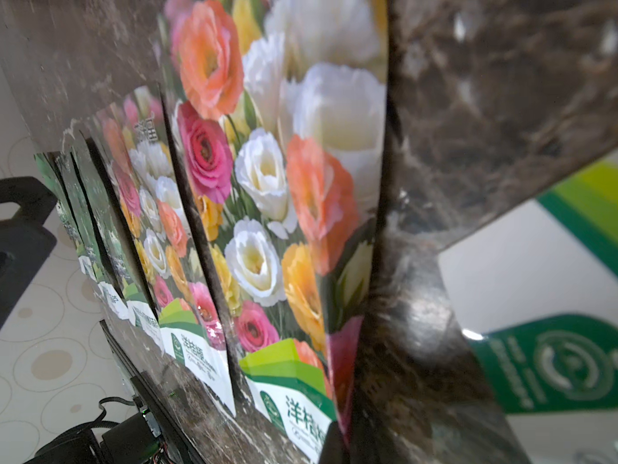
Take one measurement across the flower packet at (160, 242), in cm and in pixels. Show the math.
Physical span ≈ 17.6 cm
Edges: (122, 101), (196, 376)
Span in the image = √((196 − 122)² + (376 − 101)²) = 285 px
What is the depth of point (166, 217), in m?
0.162
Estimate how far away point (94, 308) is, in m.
0.622
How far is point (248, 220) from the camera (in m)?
0.110
